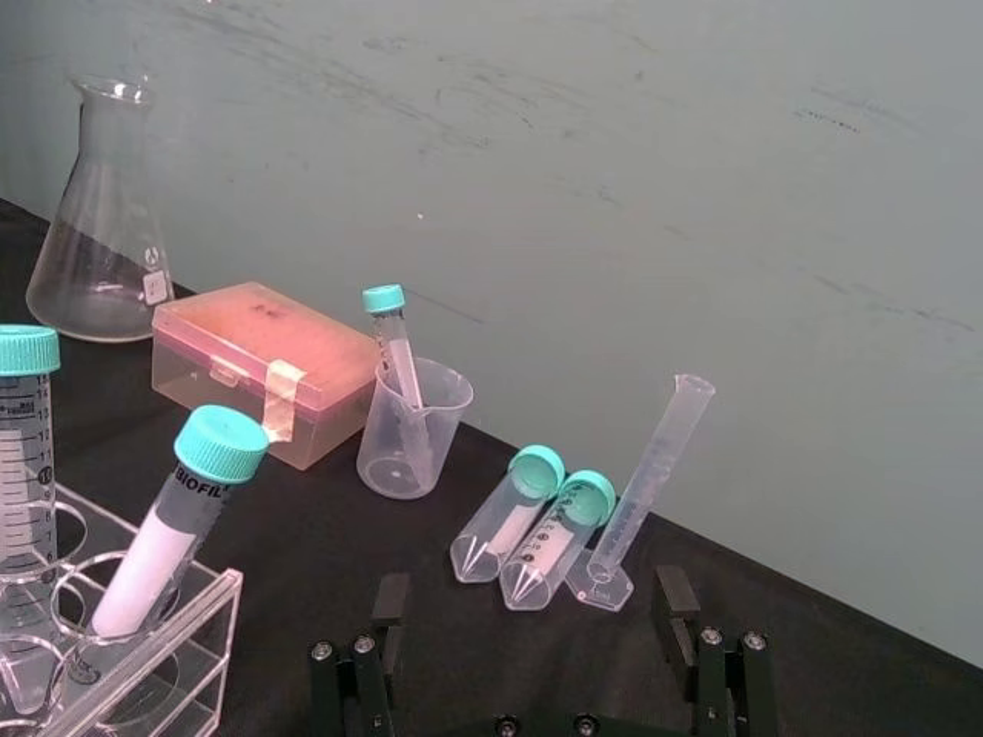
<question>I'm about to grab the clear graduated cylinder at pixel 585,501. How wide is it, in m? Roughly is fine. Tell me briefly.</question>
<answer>Somewhere near 0.03 meters.</answer>
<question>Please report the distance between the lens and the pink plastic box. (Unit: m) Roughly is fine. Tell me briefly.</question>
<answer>Roughly 0.33 meters.</answer>
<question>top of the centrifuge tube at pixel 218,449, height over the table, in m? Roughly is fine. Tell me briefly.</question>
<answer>Its top is 0.13 meters up.</answer>
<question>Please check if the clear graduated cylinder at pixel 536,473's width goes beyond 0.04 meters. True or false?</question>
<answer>false</answer>
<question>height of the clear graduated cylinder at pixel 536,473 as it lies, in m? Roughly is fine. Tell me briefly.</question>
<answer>Its top is 0.03 meters up.</answer>
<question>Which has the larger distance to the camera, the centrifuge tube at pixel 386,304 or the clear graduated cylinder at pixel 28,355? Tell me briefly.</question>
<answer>The centrifuge tube is deeper.</answer>
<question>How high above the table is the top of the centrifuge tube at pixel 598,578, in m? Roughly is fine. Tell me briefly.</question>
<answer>Its top is 0.13 meters up.</answer>
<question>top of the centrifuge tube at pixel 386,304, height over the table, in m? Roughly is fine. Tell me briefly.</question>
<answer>It reaches 0.11 meters.</answer>
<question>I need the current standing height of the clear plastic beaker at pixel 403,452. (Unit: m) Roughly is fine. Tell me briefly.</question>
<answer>It stands 0.07 meters high.</answer>
